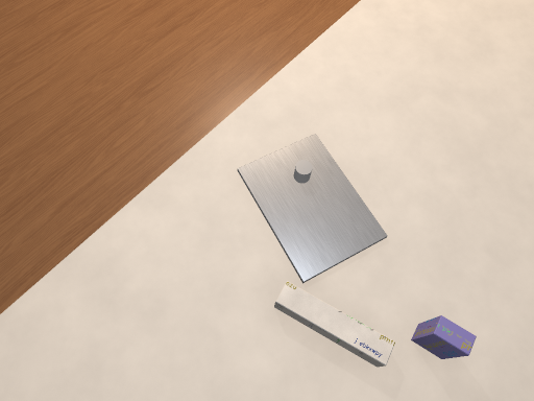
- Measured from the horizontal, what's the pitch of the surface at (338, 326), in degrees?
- 0°
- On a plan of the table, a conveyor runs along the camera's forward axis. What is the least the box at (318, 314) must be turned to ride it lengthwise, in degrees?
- 64°
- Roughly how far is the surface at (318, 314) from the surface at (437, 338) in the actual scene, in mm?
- 130 mm
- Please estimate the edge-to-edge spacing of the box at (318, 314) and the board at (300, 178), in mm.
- 16 mm
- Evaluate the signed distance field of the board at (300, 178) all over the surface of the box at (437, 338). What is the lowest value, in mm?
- 112 mm
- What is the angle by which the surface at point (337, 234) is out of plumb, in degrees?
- 90°
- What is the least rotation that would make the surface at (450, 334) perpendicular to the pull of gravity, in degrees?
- 1°
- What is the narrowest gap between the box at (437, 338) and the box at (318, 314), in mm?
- 32 mm
